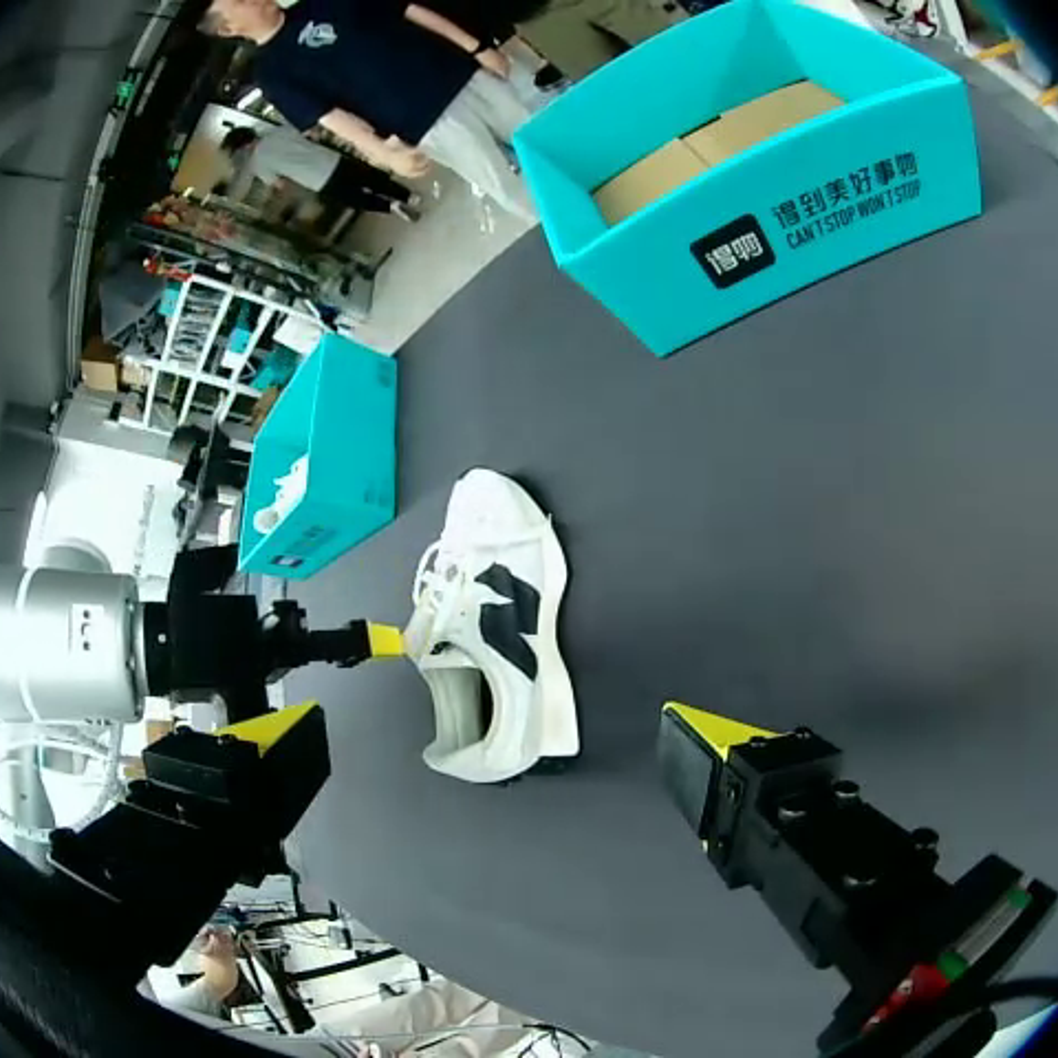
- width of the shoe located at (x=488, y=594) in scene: 12.9 centimeters.
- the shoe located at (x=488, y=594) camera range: 37.2 centimeters.
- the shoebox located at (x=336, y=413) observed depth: 62.0 centimeters.
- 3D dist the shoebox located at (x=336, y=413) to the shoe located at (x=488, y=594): 40.3 centimeters.
